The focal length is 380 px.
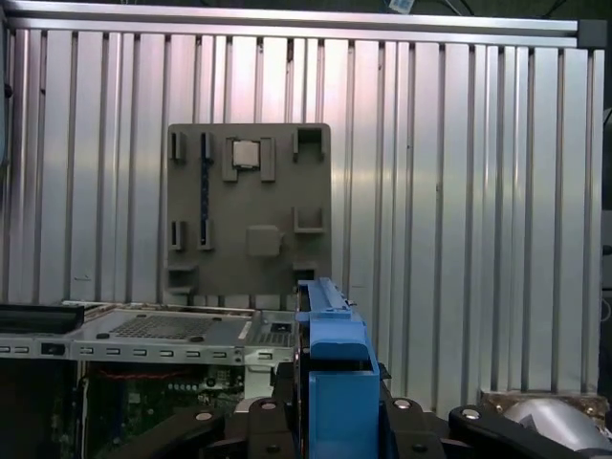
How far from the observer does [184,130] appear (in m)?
0.483

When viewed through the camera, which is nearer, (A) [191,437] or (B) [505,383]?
(A) [191,437]

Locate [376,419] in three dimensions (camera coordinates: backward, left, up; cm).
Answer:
(-11.3, -2.2, -5.6)

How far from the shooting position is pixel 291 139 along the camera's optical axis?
0.484 meters

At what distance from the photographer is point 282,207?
48.2 cm

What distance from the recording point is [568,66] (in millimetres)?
500

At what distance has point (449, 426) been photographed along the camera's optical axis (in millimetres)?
112

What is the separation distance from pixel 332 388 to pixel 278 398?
0.056 ft

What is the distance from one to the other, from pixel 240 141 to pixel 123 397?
350 millimetres

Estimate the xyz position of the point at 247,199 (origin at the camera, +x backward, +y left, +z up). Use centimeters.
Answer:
(-48.2, 7.2, 4.4)

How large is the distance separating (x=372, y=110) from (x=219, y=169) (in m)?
0.213

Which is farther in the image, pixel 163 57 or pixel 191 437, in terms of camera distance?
pixel 163 57

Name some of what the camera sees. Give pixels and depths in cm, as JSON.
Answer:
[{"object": "grey tray", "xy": [249, 211], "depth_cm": 48.2}, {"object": "slatted counter", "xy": [478, 191], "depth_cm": 49.6}, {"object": "disk", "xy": [329, 359], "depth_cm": 12.0}]

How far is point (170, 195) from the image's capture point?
48.0 cm

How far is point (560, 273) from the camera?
0.496m

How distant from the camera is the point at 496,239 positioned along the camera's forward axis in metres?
0.496

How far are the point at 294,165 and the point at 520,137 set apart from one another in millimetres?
303

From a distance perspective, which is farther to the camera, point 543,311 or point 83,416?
point 543,311
